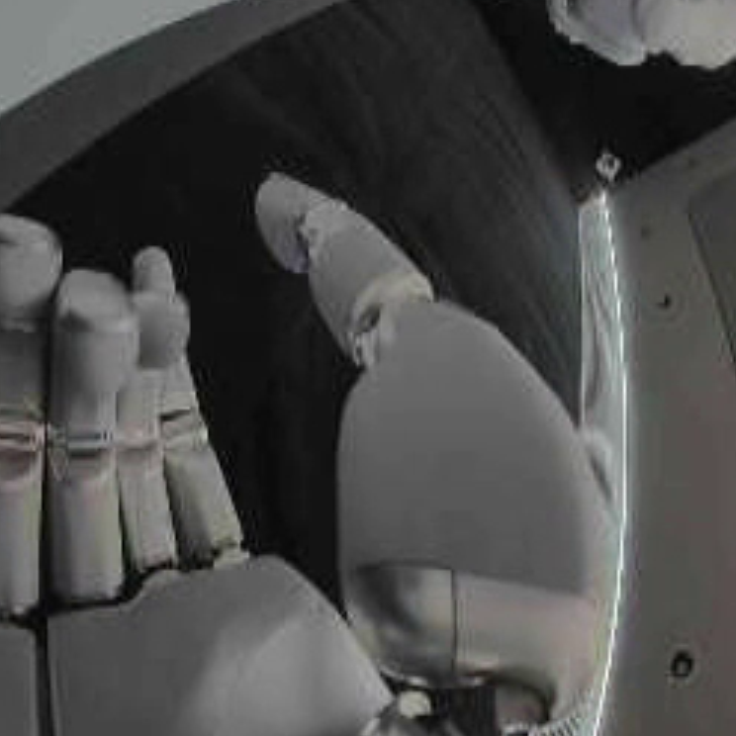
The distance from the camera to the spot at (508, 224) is 1.597 metres.
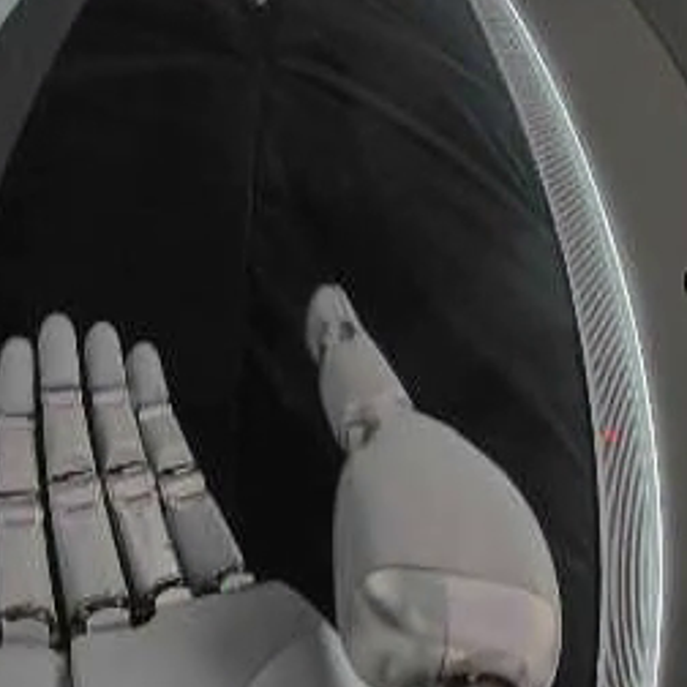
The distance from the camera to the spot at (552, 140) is 1.526 metres.
